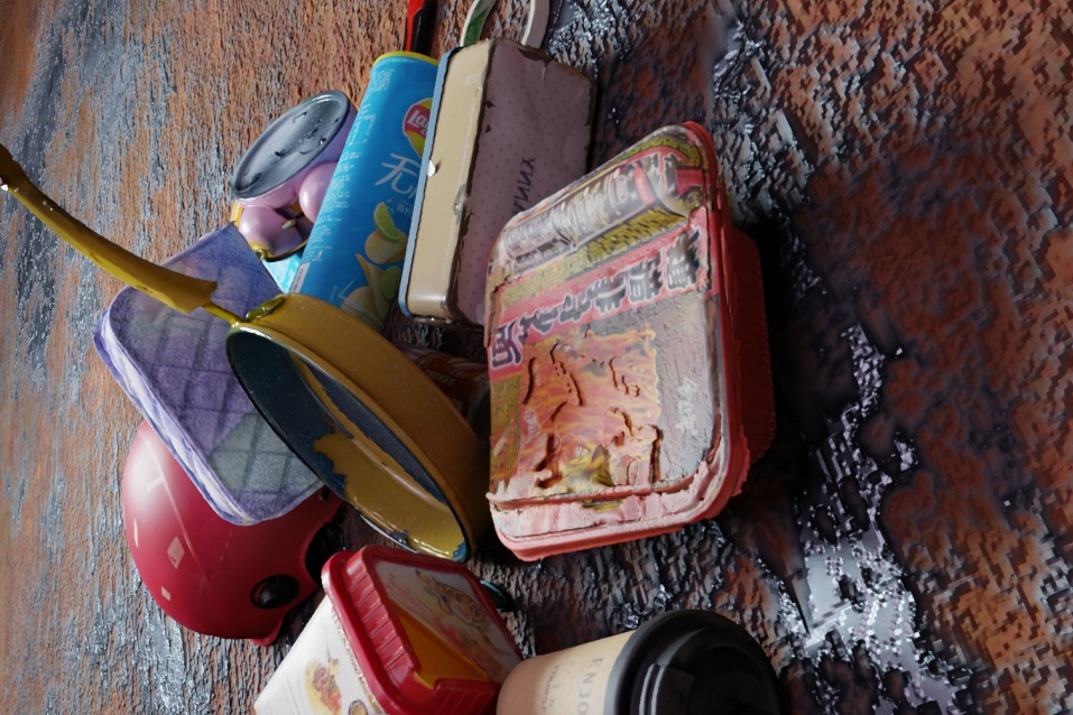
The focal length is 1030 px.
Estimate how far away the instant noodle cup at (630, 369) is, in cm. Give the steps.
Edges: (643, 136), (643, 538)
True size across the view ≈ 19.8 cm
Size in pixels = 538 - 136 = 402 px
Depth = focal length · true size / size in pixels = 1030 · 19.8 / 402 = 50.7 cm
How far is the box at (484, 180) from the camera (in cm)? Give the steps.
Edges: (525, 44), (476, 327)
True size across the view ≈ 17.1 cm
Size in pixels = √((525 - 476)² + (327 - 44)²) = 287 px
Depth = focal length · true size / size in pixels = 1030 · 17.1 / 287 = 61.4 cm
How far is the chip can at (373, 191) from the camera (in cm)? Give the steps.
Edges: (430, 57), (337, 306)
True size across the view ≈ 18.2 cm
Size in pixels = √((430 - 337)² + (306 - 57)²) = 266 px
Depth = focal length · true size / size in pixels = 1030 · 18.2 / 266 = 70.5 cm
